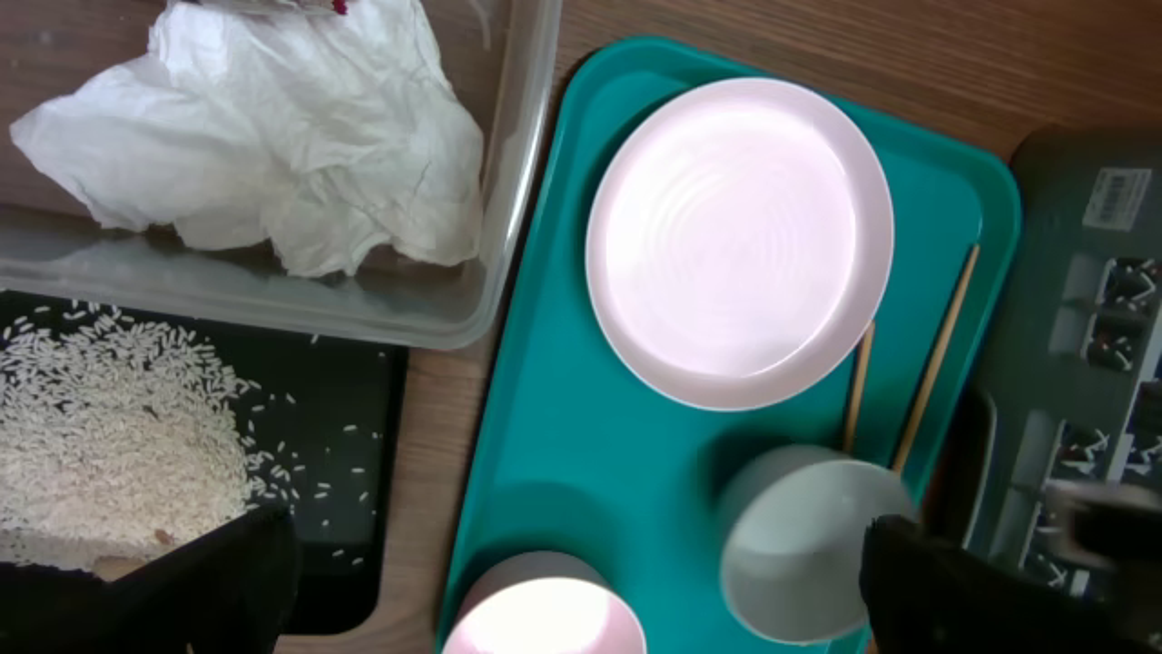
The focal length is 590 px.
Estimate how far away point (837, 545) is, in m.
0.37
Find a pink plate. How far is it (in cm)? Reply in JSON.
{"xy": [739, 244], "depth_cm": 34.6}
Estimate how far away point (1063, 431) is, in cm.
33.8
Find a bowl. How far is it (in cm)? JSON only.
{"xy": [805, 498], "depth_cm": 35.6}
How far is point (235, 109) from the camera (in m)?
0.27
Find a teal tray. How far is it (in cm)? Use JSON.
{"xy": [607, 462], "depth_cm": 36.6}
